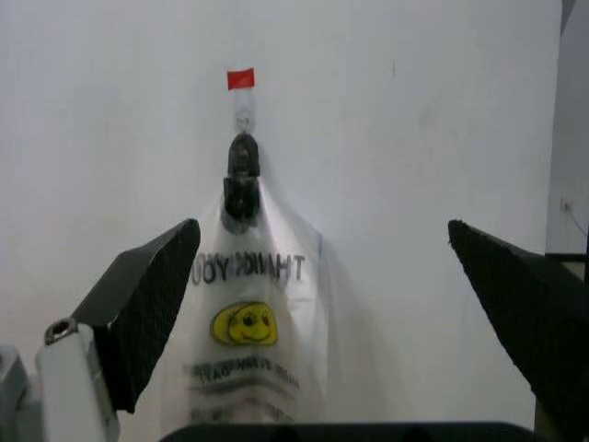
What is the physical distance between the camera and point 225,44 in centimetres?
53.4

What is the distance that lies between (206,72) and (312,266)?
0.325 m

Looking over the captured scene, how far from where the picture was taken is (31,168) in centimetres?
61.8

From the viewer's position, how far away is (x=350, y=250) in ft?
1.733

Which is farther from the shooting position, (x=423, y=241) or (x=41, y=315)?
(x=41, y=315)

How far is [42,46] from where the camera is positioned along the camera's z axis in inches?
23.26

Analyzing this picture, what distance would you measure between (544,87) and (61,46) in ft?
2.826

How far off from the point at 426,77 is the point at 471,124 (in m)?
0.092

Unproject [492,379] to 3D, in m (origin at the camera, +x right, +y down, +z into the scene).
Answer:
(0.347, 0.204, 0.508)

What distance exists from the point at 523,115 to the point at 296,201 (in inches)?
14.80

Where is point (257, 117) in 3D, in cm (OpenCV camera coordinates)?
(-6.1, -14.0, 53.5)

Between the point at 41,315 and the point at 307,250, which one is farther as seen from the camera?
the point at 41,315

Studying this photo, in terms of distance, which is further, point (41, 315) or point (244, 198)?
point (41, 315)

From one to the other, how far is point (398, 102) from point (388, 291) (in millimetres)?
241

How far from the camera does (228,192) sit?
0.514 m

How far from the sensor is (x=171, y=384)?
537 millimetres

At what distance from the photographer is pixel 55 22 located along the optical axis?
58.2 cm

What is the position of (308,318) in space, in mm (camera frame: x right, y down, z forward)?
(27, 110, 455)

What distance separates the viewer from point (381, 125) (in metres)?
0.503

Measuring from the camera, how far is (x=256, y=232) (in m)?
0.526

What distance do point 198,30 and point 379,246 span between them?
434mm
